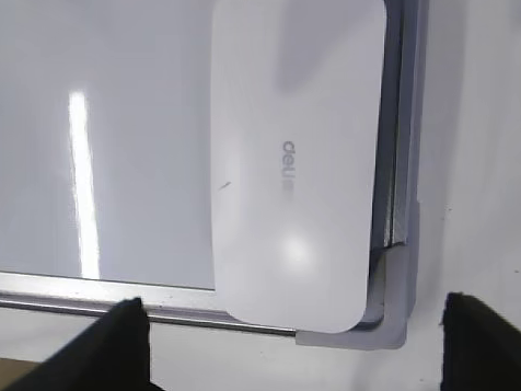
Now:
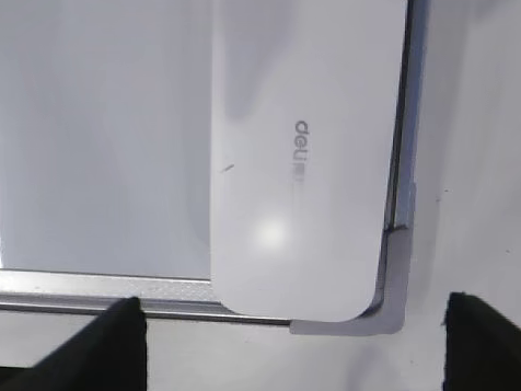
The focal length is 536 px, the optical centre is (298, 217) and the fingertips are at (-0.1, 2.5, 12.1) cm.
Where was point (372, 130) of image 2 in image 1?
[353, 148]
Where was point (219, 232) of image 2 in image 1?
[221, 245]
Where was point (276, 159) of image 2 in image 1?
[266, 176]
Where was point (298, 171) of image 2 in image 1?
[287, 187]
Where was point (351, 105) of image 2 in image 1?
[332, 125]
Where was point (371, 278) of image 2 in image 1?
[362, 290]
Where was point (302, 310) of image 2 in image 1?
[295, 318]
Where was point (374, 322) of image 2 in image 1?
[375, 336]
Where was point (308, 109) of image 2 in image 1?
[293, 130]
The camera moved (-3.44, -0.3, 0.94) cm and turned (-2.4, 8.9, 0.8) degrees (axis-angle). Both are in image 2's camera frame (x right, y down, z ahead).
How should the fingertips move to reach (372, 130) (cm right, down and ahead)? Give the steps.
Match in image 1: (353, 148)
Lens distortion: small
Without the rotation = (353, 148) rotated by (2.4, -8.9, -0.8) degrees = (268, 125)
Disparity in x = 268 - 372 = -104 px
Pixels from centre = 268 - 298 = -30 px
Depth = (focal length · move right - pixels from centre · move ahead) / disparity = (536 · (-3.44) - (-30) · 0.94) / (-104) = (-1843.84 - (-28.2)) / (-104) = -1815.64 / (-104) = 17.5 cm
Right of the camera = (x - centre x) · depth / focal length = (372 - 298) · 17.5 / 536 = 2.4 cm
Down from the camera = (y - centre y) · depth / focal length = (130 - 217) · 17.5 / 536 = -2.8 cm
From the fingertips = (right, down, depth) - fingertips = (2.4, -2.8, 17.5) - (-0.1, 2.5, 12.1) = (2.5, -5.3, 5.4) cm
Between the fingers? no
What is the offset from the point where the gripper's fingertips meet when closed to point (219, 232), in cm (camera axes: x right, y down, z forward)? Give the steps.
Match in image 1: (221, 245)
Lens distortion: small
Without the rotation = (221, 245) rotated by (2.4, -8.9, -0.8) degrees = (134, 225)
Disparity in x = 134 - 219 = -85 px
Pixels from centre = 134 - 298 = -164 px
Depth = (focal length · move right - pixels from centre · move ahead) / disparity = (536 · (-3.44) - (-164) · 0.94) / (-85) = (-1843.84 - (-154.16)) / (-85) = -1689.68 / (-85) = 19.9 cm
Right of the camera = (x - centre x) · depth / focal length = (219 - 298) · 19.9 / 536 = -2.9 cm
Down from the camera = (y - centre y) · depth / focal length = (232 - 217) · 19.9 / 536 = 0.6 cm
From the fingertips = (right, down, depth) - fingertips = (-2.9, 0.6, 19.9) - (-0.1, 2.5, 12.1) = (-2.8, -1.9, 7.8) cm
Between the fingers? no
